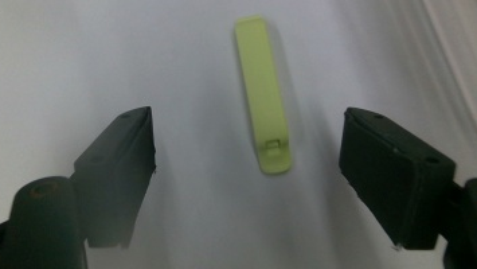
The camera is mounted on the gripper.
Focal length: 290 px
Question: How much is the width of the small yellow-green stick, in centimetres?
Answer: About 1.3 centimeters across.

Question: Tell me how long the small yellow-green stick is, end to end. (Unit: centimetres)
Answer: Maybe 6.8 centimeters.

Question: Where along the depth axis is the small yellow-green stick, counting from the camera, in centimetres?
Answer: Depth: 12.3 centimeters.

